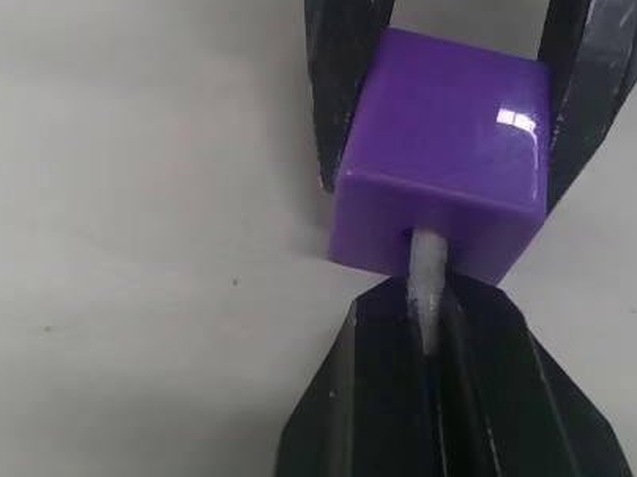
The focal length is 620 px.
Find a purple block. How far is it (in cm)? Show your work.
Pixel: (447, 155)
Edge pixels: (347, 141), (547, 187)
Size in the image = √((547 − 347)² + (187 − 141)²) = 205 px
True size ≈ 2.8 cm
Depth = focal length × true size / size in the image = 620 × 2.8 / 205 = 8.5 cm
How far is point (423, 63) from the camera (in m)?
0.091
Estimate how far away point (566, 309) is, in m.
0.103
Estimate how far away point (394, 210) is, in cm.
8.6
